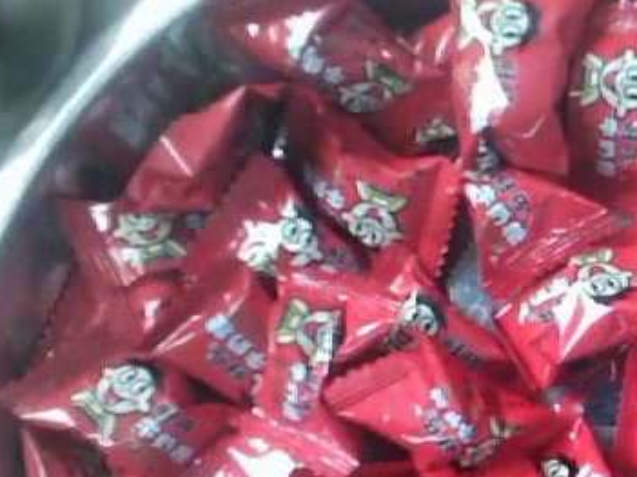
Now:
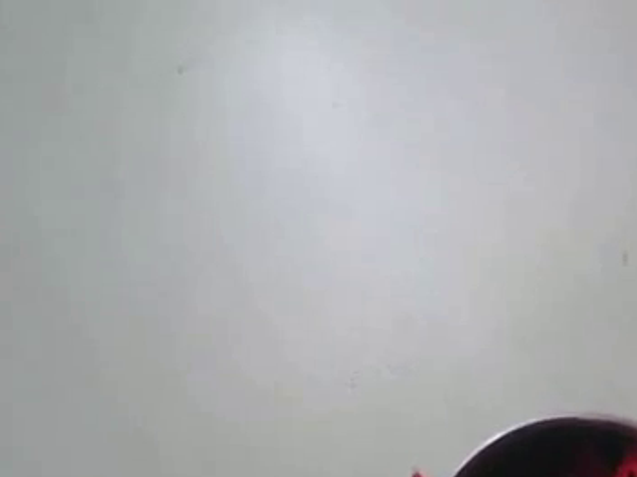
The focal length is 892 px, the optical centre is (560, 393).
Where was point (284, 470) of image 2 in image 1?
out of view
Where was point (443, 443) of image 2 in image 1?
out of view
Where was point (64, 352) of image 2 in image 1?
out of view
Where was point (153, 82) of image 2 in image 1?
out of view
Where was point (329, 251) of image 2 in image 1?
out of view
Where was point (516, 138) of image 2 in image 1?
out of view
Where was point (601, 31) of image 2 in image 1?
out of view
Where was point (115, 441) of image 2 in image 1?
out of view
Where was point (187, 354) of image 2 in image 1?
out of view
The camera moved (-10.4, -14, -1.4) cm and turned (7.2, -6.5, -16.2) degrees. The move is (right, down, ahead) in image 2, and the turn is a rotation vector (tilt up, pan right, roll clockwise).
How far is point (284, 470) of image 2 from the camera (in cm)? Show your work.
Match in image 1: out of view, so can't triangulate
Depth ~ 28.0 cm
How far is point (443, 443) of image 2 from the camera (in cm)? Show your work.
Match in image 1: out of view, so can't triangulate
Depth ~ 27.0 cm
